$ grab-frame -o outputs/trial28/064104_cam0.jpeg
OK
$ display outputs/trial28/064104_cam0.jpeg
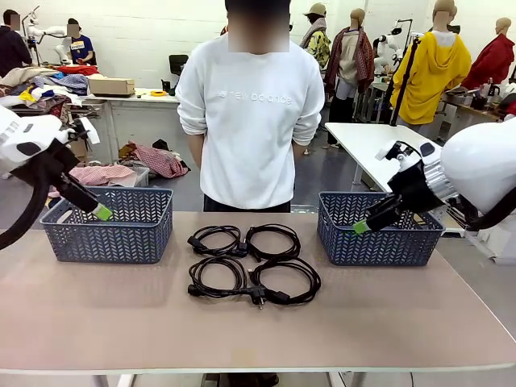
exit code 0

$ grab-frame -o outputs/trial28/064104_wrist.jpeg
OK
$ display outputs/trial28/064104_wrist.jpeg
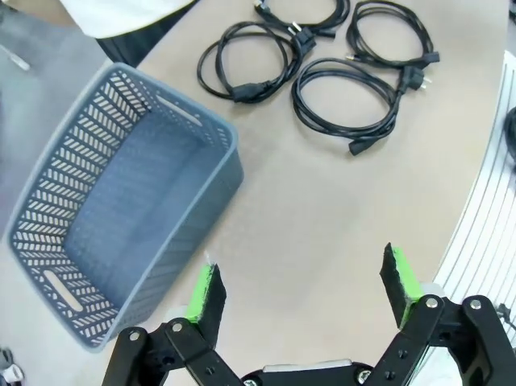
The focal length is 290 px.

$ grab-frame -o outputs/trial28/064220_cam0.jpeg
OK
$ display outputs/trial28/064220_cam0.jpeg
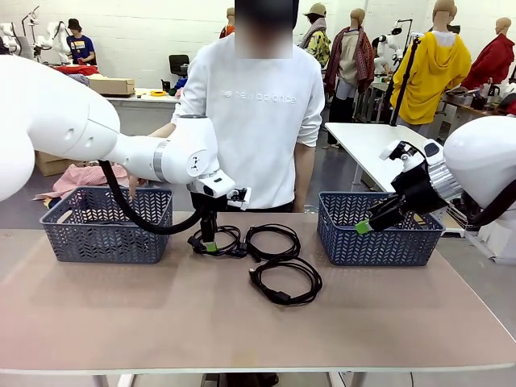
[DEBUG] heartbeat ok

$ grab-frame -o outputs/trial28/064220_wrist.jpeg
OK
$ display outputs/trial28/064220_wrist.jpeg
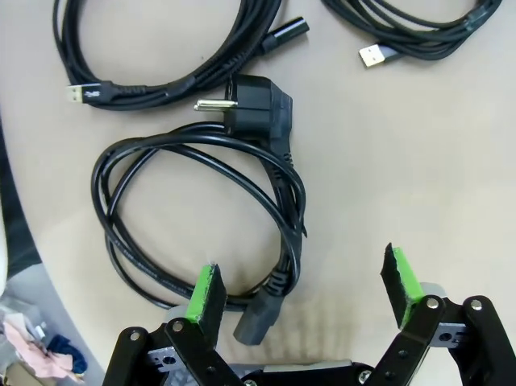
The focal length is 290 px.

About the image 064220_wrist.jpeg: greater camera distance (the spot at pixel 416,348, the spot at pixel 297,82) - The spot at pixel 297,82
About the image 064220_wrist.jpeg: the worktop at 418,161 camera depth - 17.8cm
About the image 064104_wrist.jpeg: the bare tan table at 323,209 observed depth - 39.2cm
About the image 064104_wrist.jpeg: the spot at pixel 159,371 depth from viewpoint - 9.0cm
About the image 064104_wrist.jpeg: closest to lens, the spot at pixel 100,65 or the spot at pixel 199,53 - The spot at pixel 199,53
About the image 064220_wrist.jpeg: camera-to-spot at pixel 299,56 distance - 16.5cm
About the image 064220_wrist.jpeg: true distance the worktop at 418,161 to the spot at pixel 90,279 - 29.5cm
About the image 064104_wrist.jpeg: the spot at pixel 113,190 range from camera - 42.5cm
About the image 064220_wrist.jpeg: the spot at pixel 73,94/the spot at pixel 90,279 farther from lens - The spot at pixel 90,279
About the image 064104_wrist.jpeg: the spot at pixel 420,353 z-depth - 6.7cm
